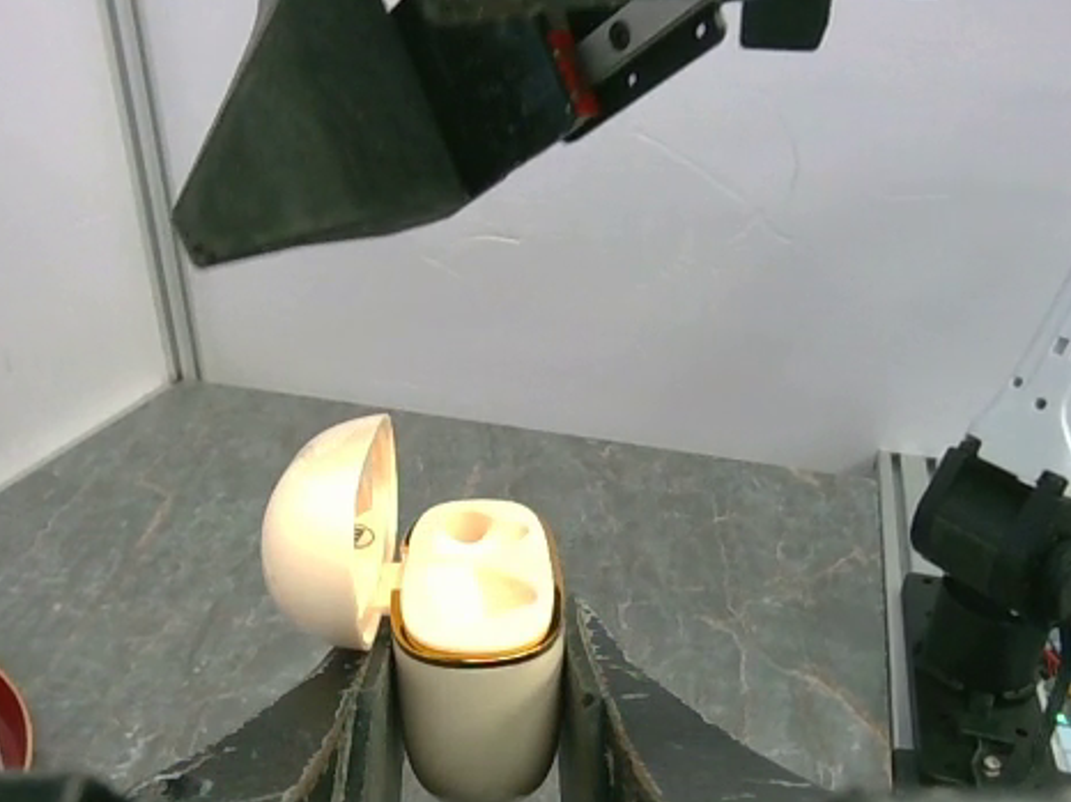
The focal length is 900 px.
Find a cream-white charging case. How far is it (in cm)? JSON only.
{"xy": [469, 596], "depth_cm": 12.3}
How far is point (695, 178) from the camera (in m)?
0.743
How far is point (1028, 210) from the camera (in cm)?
68.7
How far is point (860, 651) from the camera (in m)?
0.576
